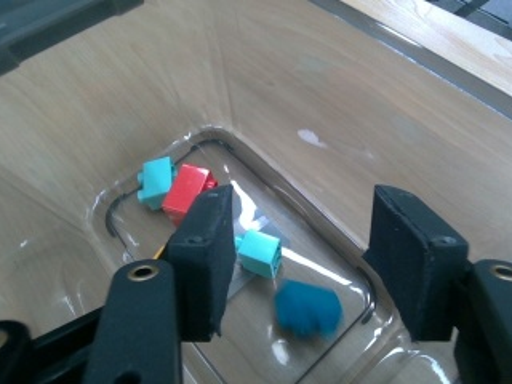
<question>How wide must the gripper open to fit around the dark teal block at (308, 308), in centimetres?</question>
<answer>Roughly 3.9 cm</answer>
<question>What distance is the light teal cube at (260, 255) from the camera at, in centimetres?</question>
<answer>Roughly 18.2 cm</answer>
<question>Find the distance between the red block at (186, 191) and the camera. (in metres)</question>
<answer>Roughly 0.207 m</answer>
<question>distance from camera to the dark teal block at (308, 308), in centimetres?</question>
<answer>Roughly 19.7 cm</answer>
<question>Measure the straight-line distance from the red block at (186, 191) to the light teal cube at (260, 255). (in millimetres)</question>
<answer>Roughly 61 mm</answer>
